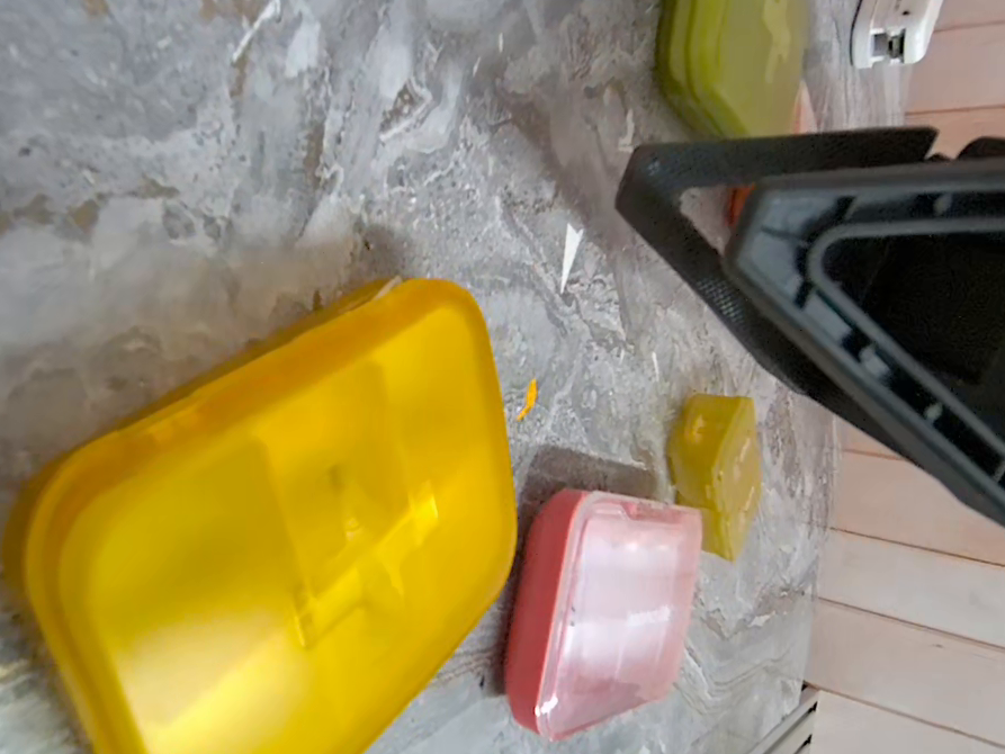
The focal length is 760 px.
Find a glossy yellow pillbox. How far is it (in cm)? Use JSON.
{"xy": [269, 575], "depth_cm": 11.8}
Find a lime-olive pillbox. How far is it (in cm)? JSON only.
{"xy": [734, 5], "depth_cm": 24.1}
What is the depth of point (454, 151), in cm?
17.3
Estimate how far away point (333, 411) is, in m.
0.124
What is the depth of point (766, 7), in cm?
25.7
